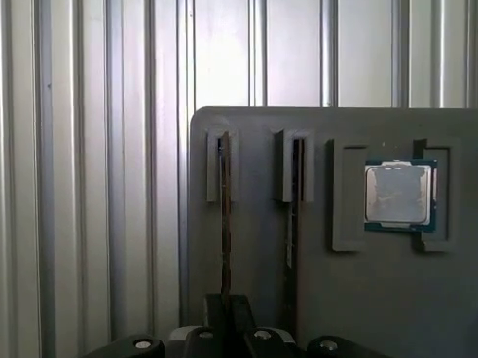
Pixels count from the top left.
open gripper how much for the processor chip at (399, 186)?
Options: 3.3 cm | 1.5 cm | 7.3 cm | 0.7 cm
3.3 cm
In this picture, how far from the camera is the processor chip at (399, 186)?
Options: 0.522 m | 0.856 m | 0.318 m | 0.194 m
0.194 m
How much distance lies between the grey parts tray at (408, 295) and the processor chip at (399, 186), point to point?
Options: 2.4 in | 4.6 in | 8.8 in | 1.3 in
2.4 in
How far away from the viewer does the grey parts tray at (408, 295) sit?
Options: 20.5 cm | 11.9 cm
20.5 cm
